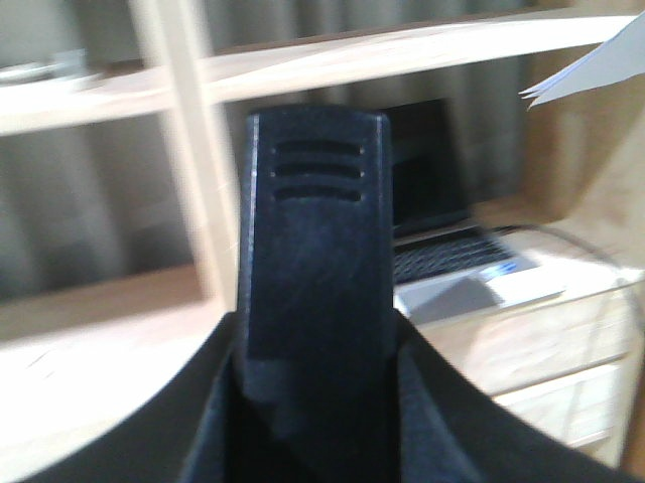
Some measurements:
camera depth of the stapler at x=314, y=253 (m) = 0.099
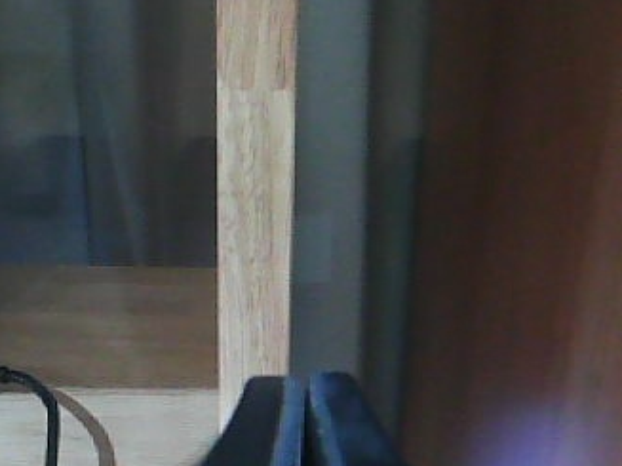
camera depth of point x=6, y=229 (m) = 0.638
